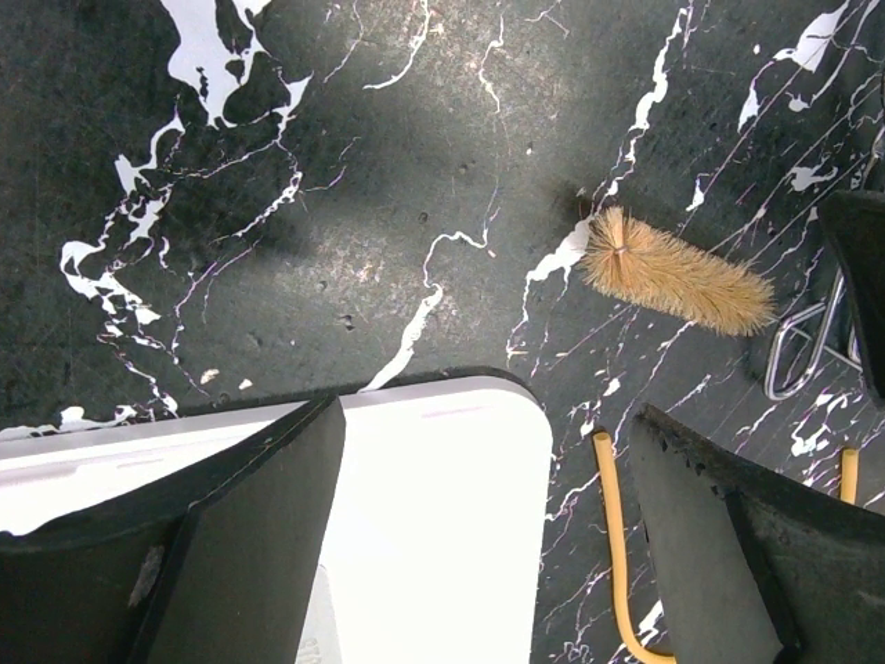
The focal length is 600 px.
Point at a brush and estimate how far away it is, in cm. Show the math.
Location: (676, 273)
Endpoints: (654, 310), (686, 242)
Size in pixels = sqrt((686 - 654)**2 + (310 - 242)**2) = 75 px
True size ~ 2.7 cm
Distance = focal length * true size / size in pixels = 600 * 2.7 / 75 = 21.6 cm
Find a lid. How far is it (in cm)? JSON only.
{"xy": [448, 554], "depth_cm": 26.0}
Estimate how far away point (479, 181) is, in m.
0.191
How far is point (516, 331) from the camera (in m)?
0.223
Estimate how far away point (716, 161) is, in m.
0.212
